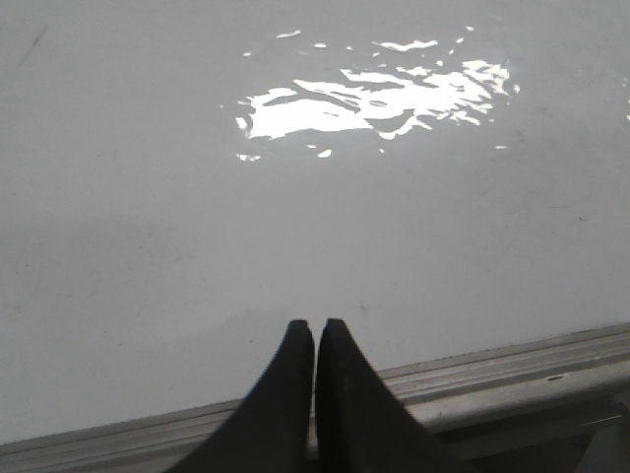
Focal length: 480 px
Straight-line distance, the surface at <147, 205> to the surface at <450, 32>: fourteen centimetres.
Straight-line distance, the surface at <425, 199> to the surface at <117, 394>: thirteen centimetres.
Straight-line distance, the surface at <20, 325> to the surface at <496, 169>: eighteen centimetres.
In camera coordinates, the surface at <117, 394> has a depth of sixteen centimetres.
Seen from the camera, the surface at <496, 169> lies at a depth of nineteen centimetres.
